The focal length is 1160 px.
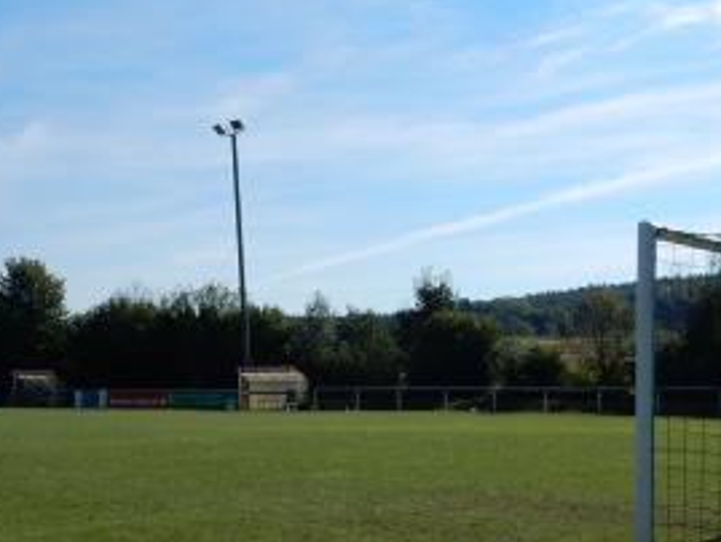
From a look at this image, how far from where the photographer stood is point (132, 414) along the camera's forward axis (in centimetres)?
4131

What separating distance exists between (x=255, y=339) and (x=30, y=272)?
1764 cm

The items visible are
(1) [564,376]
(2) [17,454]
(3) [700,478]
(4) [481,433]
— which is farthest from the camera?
(1) [564,376]

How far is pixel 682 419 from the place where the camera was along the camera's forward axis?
2874 cm

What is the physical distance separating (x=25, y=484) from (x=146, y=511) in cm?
345

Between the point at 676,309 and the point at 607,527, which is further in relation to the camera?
the point at 676,309

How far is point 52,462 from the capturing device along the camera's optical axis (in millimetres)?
18337

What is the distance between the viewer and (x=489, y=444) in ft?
73.7

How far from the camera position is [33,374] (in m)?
61.8

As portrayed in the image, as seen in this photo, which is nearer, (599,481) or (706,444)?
(599,481)

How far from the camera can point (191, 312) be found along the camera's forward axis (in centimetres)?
6355

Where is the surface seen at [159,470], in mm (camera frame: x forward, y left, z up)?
(16838, 2930, -2916)

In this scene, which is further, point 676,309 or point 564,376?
point 564,376

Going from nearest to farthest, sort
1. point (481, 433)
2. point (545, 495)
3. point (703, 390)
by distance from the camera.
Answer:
point (545, 495) → point (481, 433) → point (703, 390)

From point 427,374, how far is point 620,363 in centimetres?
1172

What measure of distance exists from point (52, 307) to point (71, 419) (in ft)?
115

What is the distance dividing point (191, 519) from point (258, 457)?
7617 millimetres

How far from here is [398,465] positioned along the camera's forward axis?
17.7m

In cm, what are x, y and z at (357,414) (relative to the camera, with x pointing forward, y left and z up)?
(4038, 11, -499)

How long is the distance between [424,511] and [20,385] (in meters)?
50.9

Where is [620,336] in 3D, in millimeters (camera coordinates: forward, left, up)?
(50784, -11209, -2864)

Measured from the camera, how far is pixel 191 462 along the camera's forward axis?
18.3m

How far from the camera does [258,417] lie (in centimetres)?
3843
